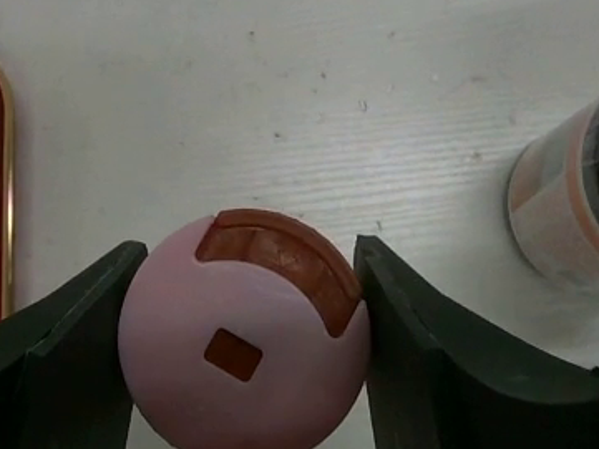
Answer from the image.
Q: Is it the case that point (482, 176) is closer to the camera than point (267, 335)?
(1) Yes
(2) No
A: 2
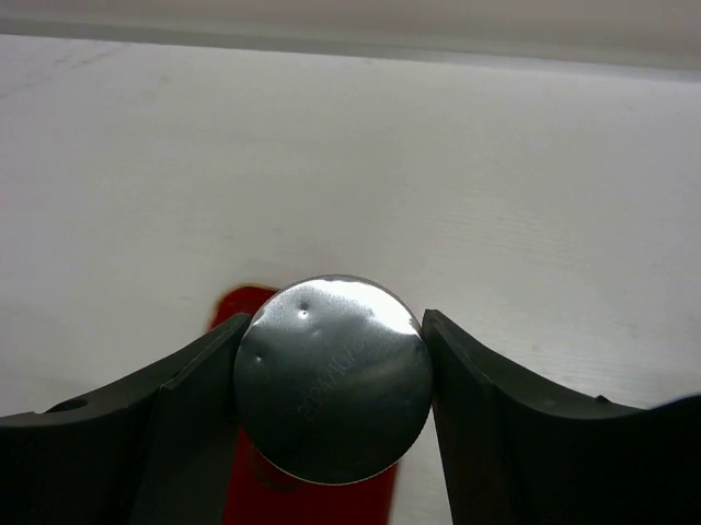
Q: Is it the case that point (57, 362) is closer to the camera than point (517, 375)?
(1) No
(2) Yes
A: 1
